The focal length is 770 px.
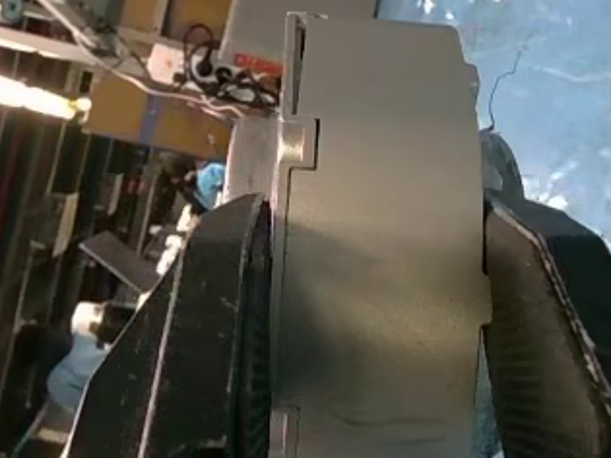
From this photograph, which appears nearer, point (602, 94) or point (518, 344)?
point (518, 344)

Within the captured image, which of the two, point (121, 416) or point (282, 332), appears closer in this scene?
point (121, 416)

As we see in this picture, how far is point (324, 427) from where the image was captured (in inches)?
3.69

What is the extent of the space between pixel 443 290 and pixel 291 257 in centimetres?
1.8

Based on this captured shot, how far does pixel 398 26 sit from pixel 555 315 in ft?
0.177

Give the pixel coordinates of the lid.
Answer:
[274,319]

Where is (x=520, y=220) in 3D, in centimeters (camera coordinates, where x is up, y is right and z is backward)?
(0.1, 2.4, -8.5)

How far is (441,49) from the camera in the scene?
106mm

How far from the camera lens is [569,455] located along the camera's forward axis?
69mm

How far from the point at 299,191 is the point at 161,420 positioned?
0.036 meters

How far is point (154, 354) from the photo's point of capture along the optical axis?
69 millimetres

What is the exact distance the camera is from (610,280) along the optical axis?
75mm

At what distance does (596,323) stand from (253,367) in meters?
0.031

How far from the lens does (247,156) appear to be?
0.120 m

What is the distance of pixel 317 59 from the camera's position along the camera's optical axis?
0.338ft

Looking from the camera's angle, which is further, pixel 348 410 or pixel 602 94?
pixel 602 94

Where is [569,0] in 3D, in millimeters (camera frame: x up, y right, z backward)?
(113, 131, -372)

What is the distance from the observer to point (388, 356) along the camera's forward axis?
0.296 feet
